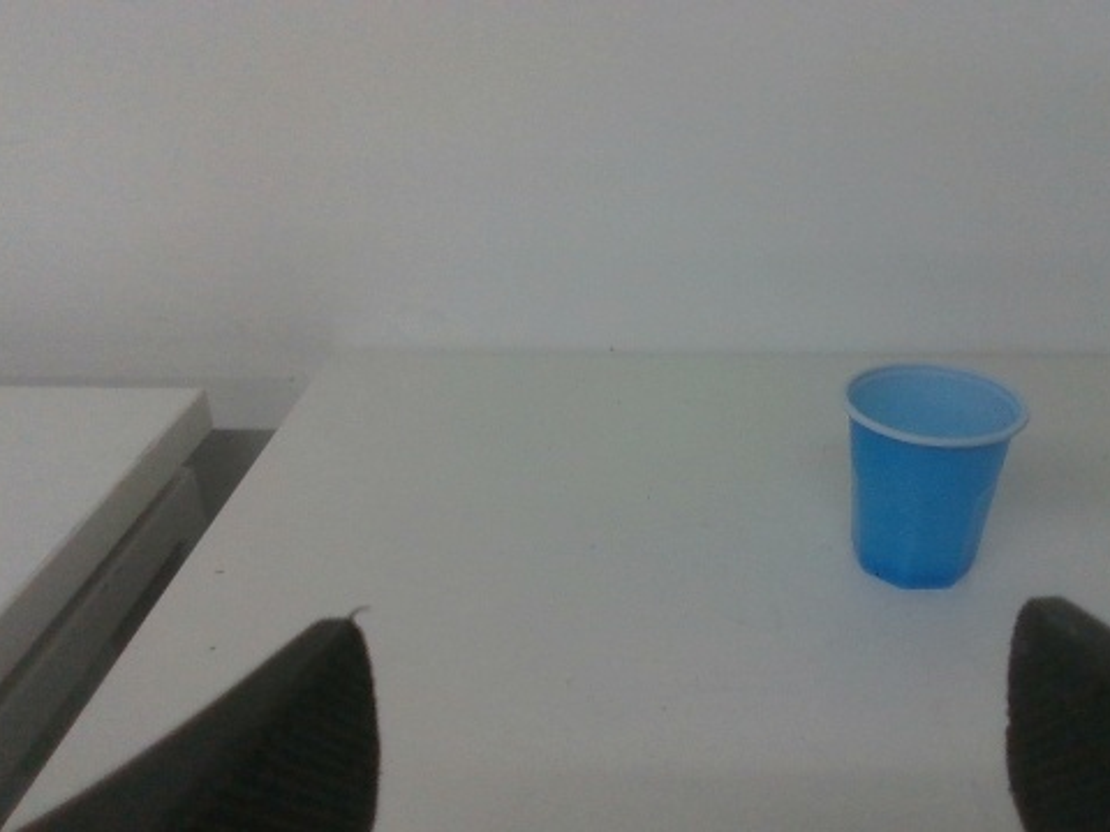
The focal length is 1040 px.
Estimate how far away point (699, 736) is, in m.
0.355
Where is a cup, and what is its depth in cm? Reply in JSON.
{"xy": [933, 472], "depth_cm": 39.5}
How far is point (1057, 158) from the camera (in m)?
0.593
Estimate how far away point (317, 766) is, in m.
0.100
